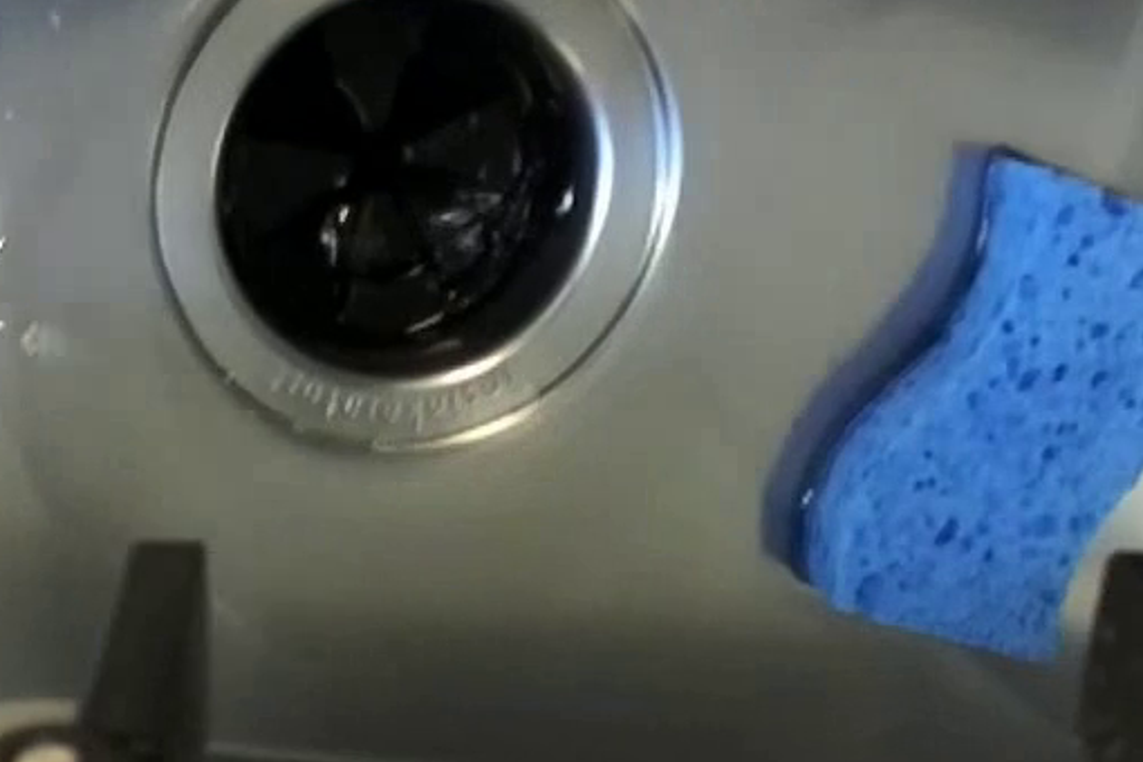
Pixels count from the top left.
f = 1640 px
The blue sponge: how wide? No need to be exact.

7 cm.

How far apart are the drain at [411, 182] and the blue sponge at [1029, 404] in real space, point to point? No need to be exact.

16 cm.

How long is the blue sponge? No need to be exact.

11 cm.

